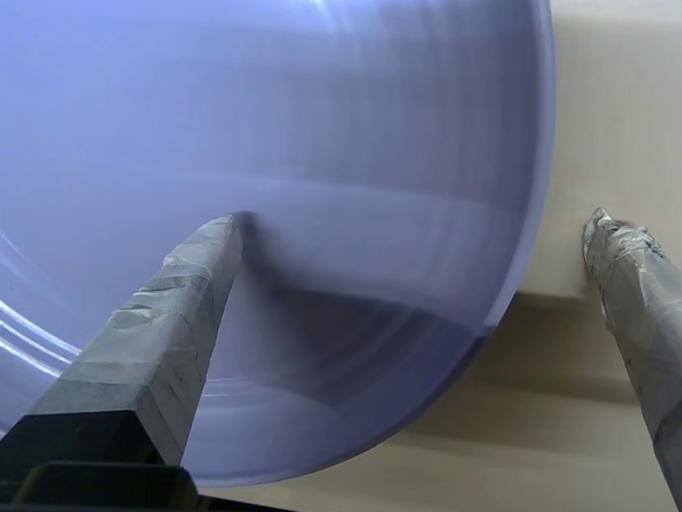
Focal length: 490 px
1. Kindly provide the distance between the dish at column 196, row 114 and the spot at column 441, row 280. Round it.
0.08 metres
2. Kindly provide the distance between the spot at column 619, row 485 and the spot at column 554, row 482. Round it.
0.02 metres
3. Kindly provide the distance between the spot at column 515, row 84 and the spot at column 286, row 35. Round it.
0.06 metres
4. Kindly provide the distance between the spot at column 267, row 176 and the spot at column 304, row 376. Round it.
0.06 metres
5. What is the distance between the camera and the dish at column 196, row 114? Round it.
0.13 metres
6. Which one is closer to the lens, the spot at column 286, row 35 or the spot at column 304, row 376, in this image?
the spot at column 286, row 35
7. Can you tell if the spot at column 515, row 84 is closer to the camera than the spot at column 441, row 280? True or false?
true
